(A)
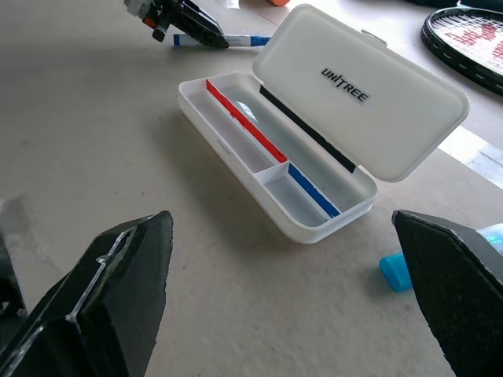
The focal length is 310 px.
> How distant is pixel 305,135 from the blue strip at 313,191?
About 6.5 centimetres, straight-line.
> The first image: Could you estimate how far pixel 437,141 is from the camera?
The depth is 22.0 centimetres.
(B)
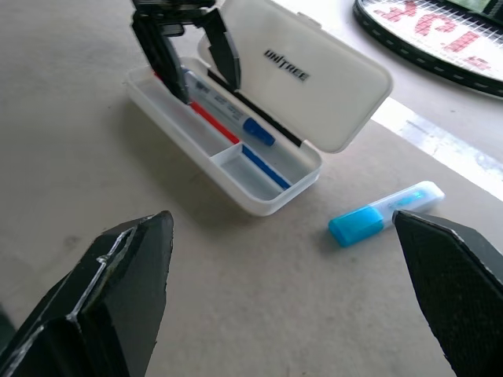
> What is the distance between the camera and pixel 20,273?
It's roughly 18.9 centimetres from the lens.
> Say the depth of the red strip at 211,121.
29.2 centimetres, roughly.
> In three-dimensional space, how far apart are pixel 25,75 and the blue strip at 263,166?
Around 24.4 centimetres, point to point.
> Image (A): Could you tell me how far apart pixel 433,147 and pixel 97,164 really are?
Roughly 25.6 centimetres in a straight line.
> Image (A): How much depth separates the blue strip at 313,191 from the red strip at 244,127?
Something like 4.1 centimetres.
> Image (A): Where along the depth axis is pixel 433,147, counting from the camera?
Its depth is about 22.2 centimetres.
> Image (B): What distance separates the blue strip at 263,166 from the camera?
The blue strip at 263,166 sits about 26.6 centimetres away.
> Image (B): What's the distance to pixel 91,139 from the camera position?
About 26.1 centimetres.
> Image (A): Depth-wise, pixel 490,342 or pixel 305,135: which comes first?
Pixel 490,342 is nearer the lens.
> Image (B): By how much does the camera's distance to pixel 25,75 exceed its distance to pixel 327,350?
About 10.6 centimetres further away.
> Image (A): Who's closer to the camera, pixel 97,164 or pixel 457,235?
Pixel 457,235.
